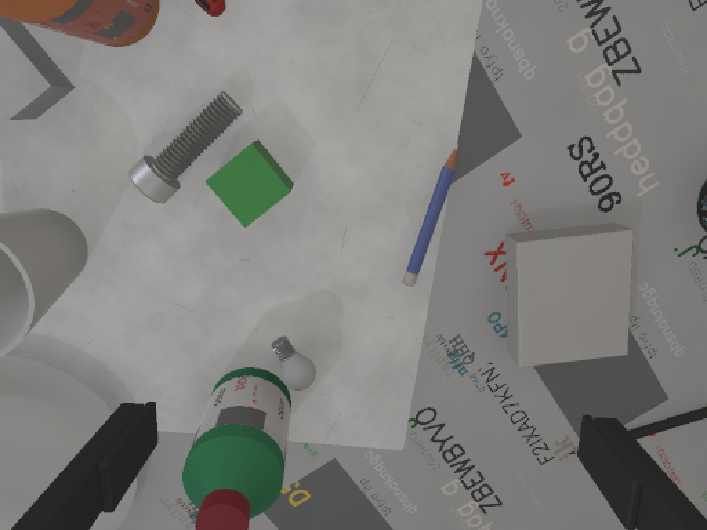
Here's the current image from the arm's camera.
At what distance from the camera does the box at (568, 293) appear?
40.1 centimeters.
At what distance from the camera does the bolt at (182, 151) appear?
35.9 centimeters.
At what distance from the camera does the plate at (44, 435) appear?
43.5 centimeters.
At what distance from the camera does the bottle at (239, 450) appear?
33.8 centimeters.
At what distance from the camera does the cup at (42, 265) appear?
31.8 centimeters.
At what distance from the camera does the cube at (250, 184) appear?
35.4 centimeters.
